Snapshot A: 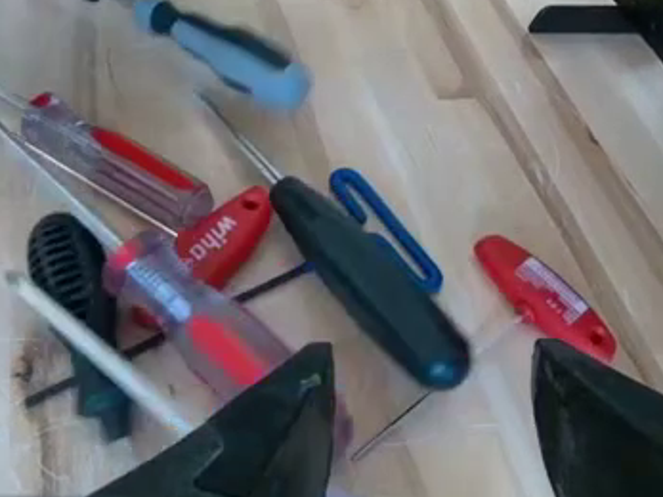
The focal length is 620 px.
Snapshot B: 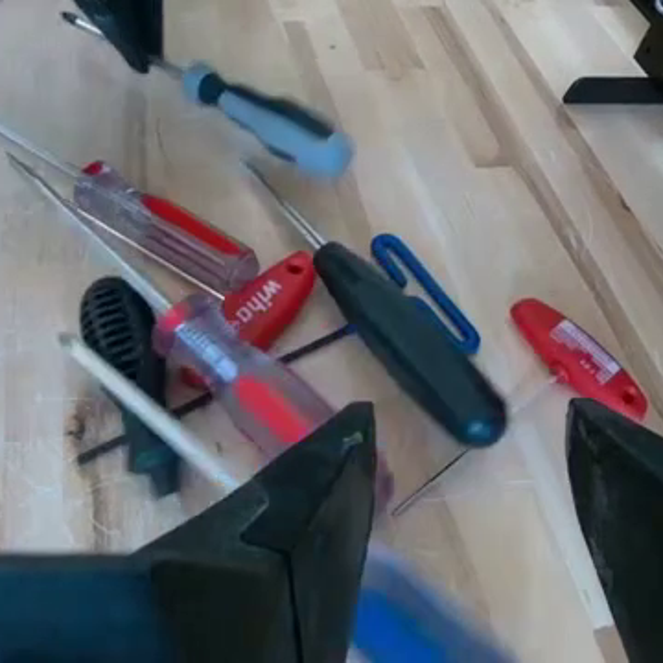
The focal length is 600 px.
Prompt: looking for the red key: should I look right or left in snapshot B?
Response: Right

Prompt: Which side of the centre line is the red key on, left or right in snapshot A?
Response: Right

